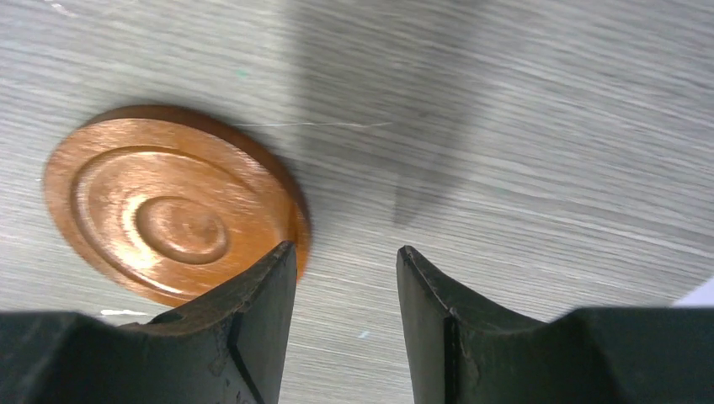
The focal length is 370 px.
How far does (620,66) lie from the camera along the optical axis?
4.49 inches

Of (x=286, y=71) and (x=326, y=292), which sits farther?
(x=326, y=292)

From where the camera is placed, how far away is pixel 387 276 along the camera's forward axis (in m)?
0.18

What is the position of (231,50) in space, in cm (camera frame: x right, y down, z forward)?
(-3.9, -5.0, 11.7)

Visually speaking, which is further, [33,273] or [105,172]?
[33,273]

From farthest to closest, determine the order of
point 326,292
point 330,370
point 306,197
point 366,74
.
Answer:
point 330,370 → point 326,292 → point 306,197 → point 366,74

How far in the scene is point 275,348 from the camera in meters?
0.11

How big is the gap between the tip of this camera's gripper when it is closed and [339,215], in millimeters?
17

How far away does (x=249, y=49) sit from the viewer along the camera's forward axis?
0.12m

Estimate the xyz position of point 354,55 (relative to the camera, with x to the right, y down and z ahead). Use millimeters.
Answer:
(1, -48, 116)

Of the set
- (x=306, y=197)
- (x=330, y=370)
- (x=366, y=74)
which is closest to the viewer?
(x=366, y=74)

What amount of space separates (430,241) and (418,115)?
62mm

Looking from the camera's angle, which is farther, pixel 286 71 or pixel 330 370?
pixel 330 370

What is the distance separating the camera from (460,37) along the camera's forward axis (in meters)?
0.11

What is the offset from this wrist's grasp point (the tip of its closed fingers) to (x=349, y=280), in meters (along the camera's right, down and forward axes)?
(0.001, 0.020, 0.036)

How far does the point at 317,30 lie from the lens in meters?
0.11

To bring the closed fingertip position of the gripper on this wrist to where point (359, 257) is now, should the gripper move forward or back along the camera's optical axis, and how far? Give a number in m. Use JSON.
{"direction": "forward", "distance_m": 0.025}

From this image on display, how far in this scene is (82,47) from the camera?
118mm

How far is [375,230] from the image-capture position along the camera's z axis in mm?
163

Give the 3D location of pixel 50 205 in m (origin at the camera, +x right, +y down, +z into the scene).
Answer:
(-0.124, 0.000, 0.148)

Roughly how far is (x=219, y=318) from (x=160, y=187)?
0.09m

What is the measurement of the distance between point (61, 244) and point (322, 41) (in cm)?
16.5

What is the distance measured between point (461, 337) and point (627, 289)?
171 millimetres

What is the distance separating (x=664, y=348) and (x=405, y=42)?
0.10 metres

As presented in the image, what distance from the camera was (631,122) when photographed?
0.412 ft

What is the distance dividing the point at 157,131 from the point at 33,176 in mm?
71

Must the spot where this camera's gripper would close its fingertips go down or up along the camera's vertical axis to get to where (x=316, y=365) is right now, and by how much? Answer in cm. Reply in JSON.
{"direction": "down", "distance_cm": 8.8}
